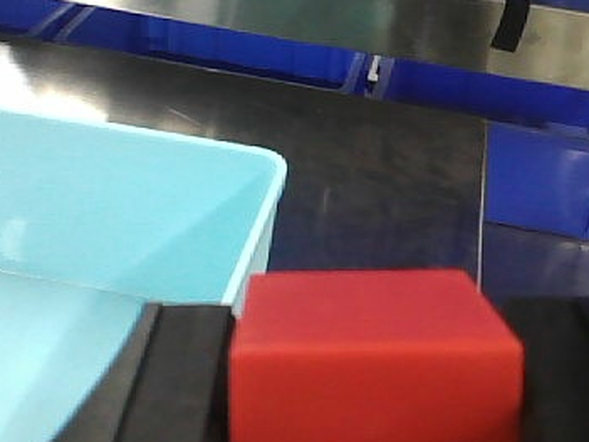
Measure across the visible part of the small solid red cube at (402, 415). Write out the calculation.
Physical size ≈ 3.2 cm
Edges: (230, 415), (517, 415)
Size in pixels = 517 - 230 = 287 px
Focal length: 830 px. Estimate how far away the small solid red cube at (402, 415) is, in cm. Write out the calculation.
Depth = focal length × physical size / size in pixels = 830 × 3.2 / 287 = 9.3 cm
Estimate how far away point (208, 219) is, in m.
0.41
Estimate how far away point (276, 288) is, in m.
0.11
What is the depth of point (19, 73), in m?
0.63
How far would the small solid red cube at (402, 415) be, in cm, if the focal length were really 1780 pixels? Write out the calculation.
Depth = focal length × physical size / size in pixels = 1780 × 3.2 / 287 = 19.8 cm
